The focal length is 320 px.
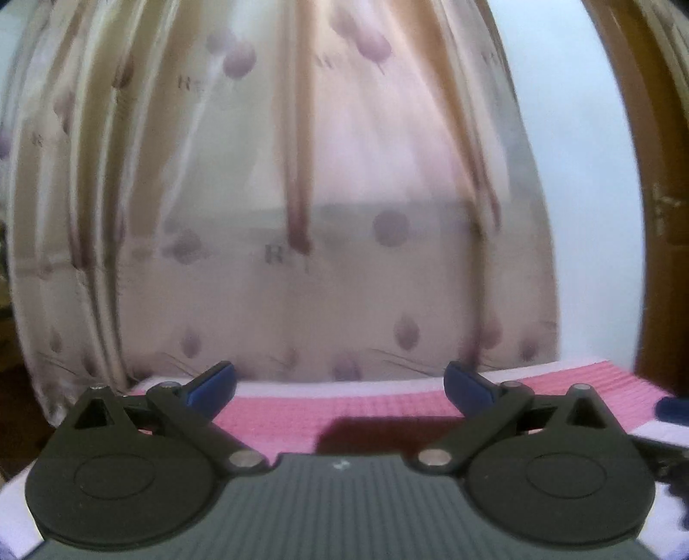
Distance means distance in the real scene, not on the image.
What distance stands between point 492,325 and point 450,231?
0.727 feet

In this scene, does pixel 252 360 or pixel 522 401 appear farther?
pixel 252 360

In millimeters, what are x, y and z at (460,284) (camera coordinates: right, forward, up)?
(244, 654, 2)

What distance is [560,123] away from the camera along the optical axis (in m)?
0.625

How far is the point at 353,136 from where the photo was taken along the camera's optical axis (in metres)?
0.622

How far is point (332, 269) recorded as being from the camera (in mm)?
645

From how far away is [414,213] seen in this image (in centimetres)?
63.7

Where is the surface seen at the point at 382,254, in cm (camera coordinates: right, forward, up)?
(7.3, 64.6, 6.2)

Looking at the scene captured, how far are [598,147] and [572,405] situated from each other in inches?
37.52

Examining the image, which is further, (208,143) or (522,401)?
(208,143)

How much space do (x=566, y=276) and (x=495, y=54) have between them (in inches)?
23.48

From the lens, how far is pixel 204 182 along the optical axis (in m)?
0.620

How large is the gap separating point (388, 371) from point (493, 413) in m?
0.622

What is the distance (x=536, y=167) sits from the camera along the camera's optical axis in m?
0.633

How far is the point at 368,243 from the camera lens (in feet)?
2.106

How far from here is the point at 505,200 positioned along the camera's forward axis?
2.072ft

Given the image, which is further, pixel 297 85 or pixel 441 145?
pixel 441 145

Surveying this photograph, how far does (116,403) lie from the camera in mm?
70

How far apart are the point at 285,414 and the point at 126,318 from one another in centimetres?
43.2

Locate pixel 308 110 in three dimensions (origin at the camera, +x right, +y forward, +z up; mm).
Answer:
(-75, 582, 356)

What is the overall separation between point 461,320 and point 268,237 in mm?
443
